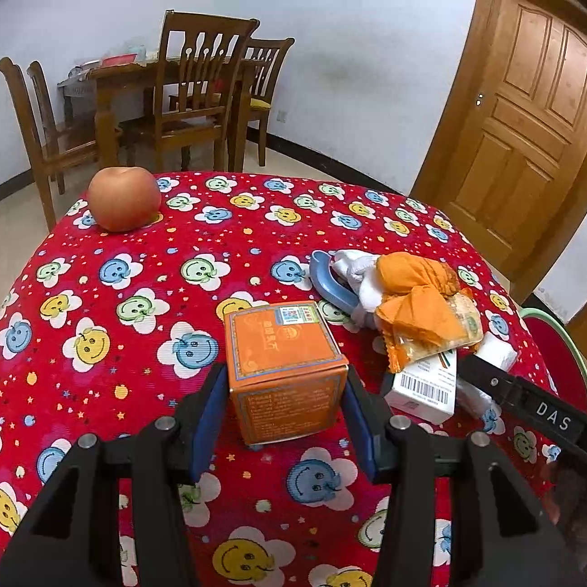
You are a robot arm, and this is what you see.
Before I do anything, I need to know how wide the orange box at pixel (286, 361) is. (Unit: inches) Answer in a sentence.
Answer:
The true width of the orange box at pixel (286, 361) is 1.7 inches.
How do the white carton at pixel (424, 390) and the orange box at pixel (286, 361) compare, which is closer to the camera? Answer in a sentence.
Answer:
Weighing the white carton at pixel (424, 390) against the orange box at pixel (286, 361) for camera distance, the nearer is the orange box.
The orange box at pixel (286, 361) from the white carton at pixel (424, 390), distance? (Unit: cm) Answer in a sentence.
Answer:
In the real scene, the orange box at pixel (286, 361) and the white carton at pixel (424, 390) are separated by 10.5 centimetres, point to point.
